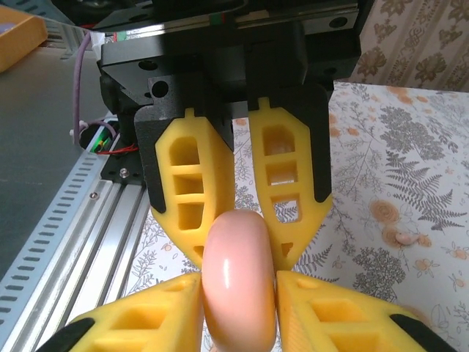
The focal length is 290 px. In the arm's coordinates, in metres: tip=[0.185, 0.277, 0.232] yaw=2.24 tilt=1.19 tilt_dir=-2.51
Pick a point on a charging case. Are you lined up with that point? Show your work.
Charging case: pixel (238, 287)
Where the gripper would land if lowered straight down: (240, 284)
Error right in the image ~ -0.001 m
Error up in the image ~ -0.007 m
Image right, in the arm's axes = (cos(yaw), sin(yaw)) = (cos(2.24), sin(2.24)) = (-0.620, 0.784)
Image up, in the arm's axes = (-sin(yaw), cos(yaw)) = (-0.784, -0.620)
Move = error right * image right + error up * image up = -0.001 * (-0.620, 0.784) + (-0.007) * (-0.784, -0.620) = (0.006, 0.004) m
New position = tip + move = (0.185, 0.277) + (0.006, 0.004) = (0.191, 0.281) m
Distance to move = sqrt(0.006**2 + 0.004**2) = 0.007 m
Lined up (within 0.02 m)? 0.007 < 0.02, so yes
